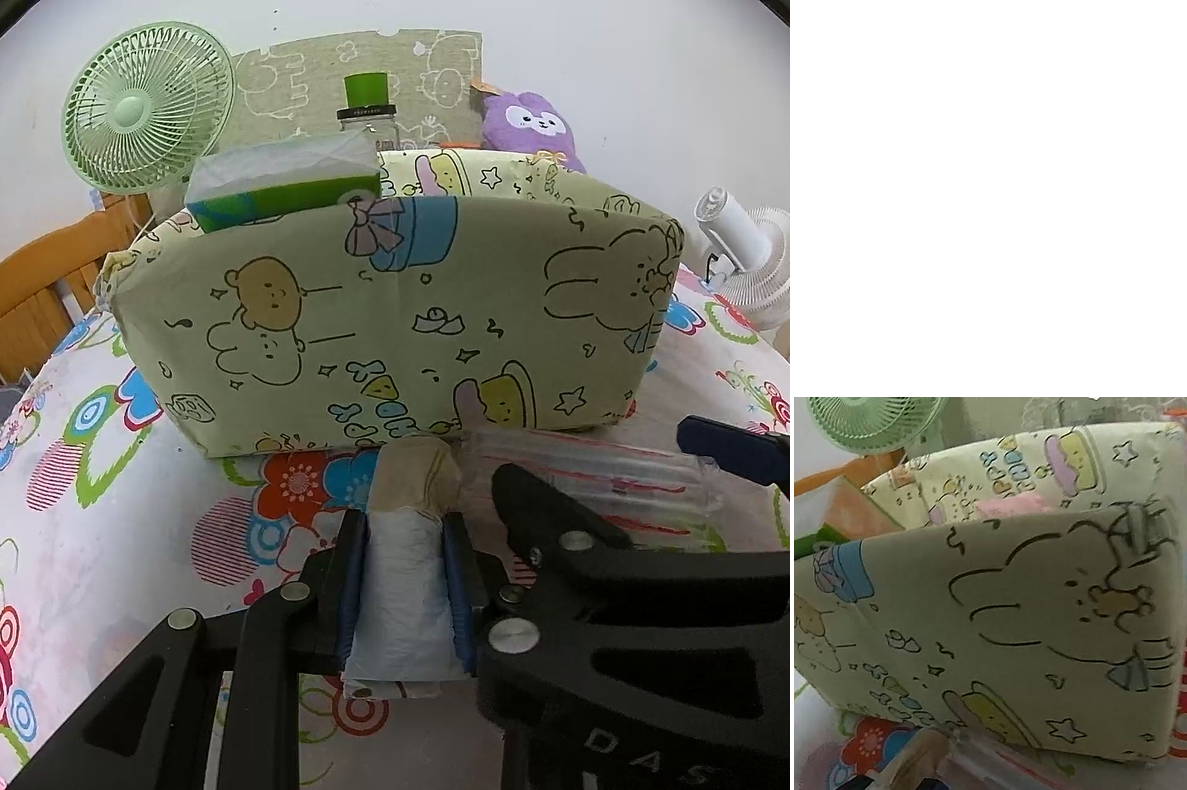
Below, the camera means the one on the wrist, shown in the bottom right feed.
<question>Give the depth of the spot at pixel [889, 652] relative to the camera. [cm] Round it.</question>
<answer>13cm</answer>
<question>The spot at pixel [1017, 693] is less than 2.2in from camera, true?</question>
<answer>nope</answer>
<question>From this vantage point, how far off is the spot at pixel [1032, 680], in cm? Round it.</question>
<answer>11cm</answer>
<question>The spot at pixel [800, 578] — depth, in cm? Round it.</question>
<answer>12cm</answer>
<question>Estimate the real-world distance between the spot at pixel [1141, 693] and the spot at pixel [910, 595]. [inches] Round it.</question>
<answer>3in</answer>
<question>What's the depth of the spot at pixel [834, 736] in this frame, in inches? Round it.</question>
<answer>7in</answer>
